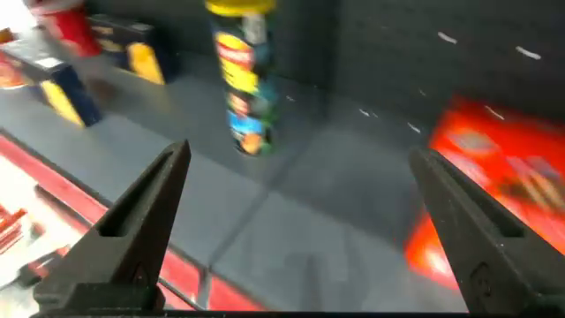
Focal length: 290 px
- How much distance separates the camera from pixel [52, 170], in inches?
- Depth: 16 inches.
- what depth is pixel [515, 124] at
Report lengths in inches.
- Close to 13 inches.
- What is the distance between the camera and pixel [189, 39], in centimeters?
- 54 centimeters, roughly.
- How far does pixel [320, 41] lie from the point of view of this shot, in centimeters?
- 42 centimeters from the camera.
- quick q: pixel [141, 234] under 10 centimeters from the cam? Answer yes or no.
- yes
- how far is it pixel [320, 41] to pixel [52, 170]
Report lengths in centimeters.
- Around 43 centimeters.
